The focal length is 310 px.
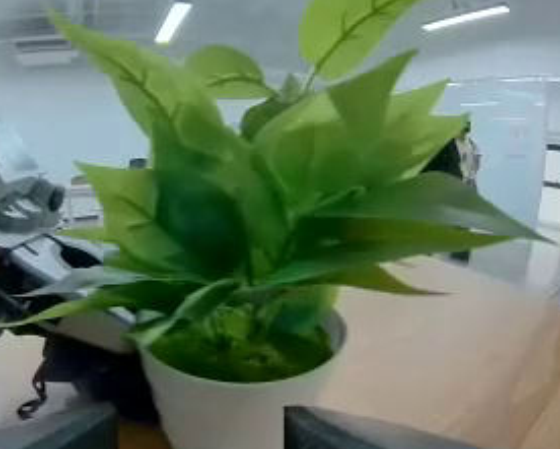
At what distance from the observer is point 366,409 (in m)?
0.239

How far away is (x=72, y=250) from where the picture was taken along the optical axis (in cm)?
19.3

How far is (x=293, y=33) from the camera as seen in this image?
5449mm

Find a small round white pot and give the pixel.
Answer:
(236, 413)

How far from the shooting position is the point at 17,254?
0.129 metres
